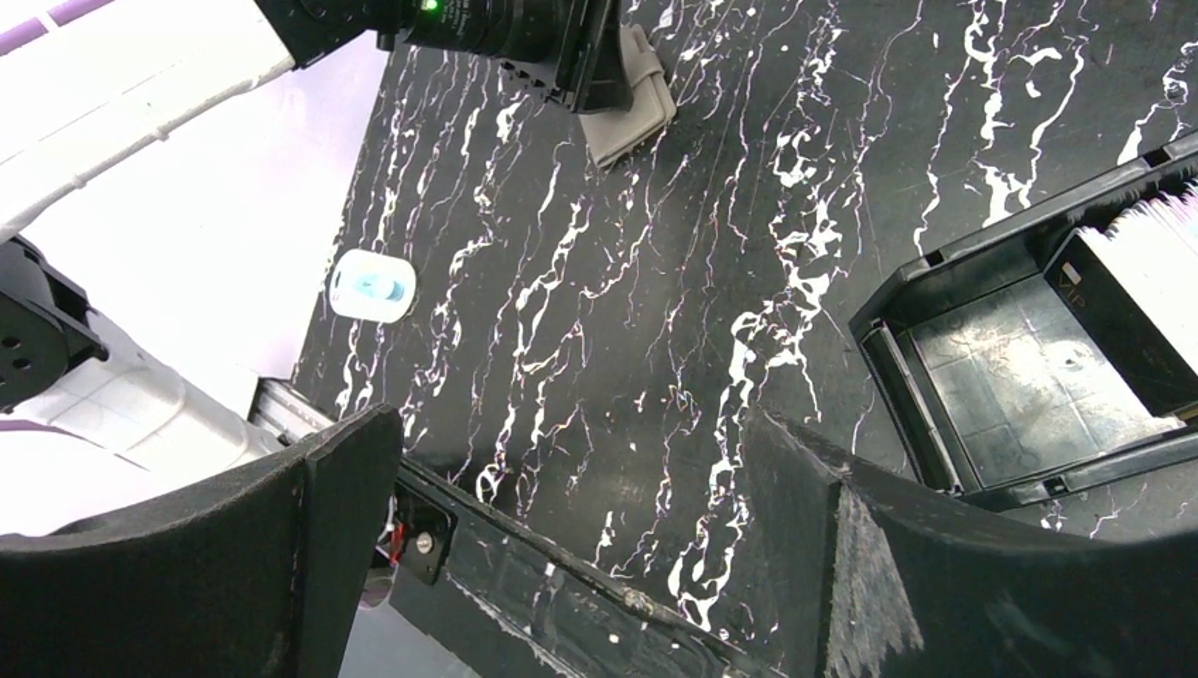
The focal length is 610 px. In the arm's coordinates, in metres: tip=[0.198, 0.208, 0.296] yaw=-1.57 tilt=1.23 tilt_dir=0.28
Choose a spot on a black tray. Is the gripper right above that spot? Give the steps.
Black tray: at (1024, 423)
Where the gripper would land: (864, 468)
Offset right in the image ≈ 0.084 m
Offset up in the image ≈ 0.020 m
Image right, in the arm's axes = (cos(yaw), sin(yaw)) = (cos(-1.57), sin(-1.57)) = (0.001, -1.000)
Image up, in the arm's axes = (-sin(yaw), cos(yaw)) = (1.000, 0.001)
Move = offset right × image right + offset up × image up = 0.084 × (0.001, -1.000) + 0.020 × (1.000, 0.001) = (0.020, -0.084) m
New position = tip + move = (0.198, 0.208) + (0.020, -0.084) = (0.218, 0.124) m
Distance to move = √(0.020² + (-0.084)²) = 0.086 m
Lined up (within 0.02 m)? 0.086 ≥ 0.02, so no
